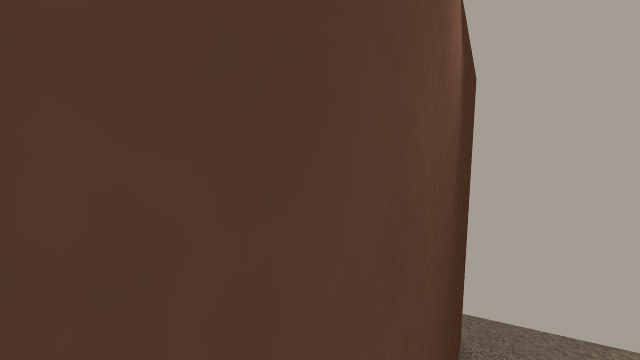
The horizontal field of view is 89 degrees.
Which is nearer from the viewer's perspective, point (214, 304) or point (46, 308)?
point (46, 308)

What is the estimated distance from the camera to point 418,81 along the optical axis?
668 mm

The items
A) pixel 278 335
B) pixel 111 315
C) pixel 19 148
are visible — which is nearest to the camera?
pixel 19 148

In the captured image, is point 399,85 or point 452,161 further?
point 452,161

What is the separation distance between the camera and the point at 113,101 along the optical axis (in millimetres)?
135

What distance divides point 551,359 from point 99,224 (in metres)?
3.58

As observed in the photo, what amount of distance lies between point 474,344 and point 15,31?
3499mm

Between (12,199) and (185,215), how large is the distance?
0.07 metres

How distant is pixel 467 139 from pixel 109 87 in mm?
2285

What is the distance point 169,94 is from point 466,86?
193.3 centimetres

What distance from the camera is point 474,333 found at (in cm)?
309.0

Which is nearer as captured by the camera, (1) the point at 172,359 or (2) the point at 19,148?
(2) the point at 19,148

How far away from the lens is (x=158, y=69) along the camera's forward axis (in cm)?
15.2

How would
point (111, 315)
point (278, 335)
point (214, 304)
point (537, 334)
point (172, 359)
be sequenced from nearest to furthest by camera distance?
point (111, 315) < point (172, 359) < point (214, 304) < point (278, 335) < point (537, 334)

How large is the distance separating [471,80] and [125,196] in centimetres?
238.9

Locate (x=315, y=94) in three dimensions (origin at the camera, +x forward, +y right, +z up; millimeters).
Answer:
(286, -4, 74)

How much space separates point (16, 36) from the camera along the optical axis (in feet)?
0.35

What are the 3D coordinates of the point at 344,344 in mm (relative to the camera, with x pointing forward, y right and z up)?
(383, 29, -191)

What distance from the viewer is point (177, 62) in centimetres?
16.1

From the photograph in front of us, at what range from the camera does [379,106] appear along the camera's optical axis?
1.473 feet

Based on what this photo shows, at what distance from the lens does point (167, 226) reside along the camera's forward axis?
161 mm

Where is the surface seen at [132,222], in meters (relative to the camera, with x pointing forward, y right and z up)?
(0.145, -0.082, -0.019)

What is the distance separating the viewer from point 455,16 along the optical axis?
1169 millimetres
